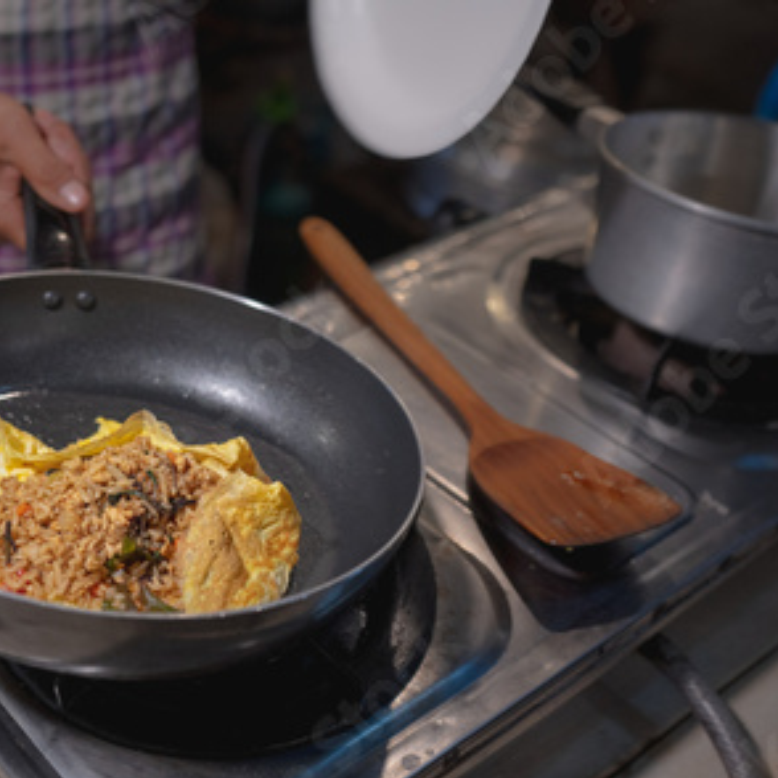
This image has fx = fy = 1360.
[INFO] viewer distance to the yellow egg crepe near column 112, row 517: 59.6 cm.
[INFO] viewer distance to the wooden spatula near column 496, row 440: 71.2 cm.
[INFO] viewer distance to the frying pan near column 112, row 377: 71.5 cm.
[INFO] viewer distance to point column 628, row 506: 66.8 cm.
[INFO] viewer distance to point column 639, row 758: 69.1 cm.
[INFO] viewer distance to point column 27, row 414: 69.1 cm.
